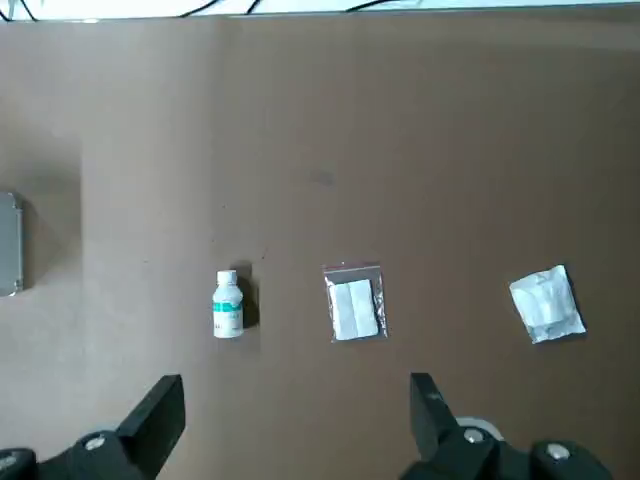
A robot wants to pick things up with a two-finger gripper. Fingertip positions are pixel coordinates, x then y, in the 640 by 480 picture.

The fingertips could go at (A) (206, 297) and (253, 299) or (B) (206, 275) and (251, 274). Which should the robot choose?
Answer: A

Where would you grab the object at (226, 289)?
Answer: [[210, 302], [249, 301]]

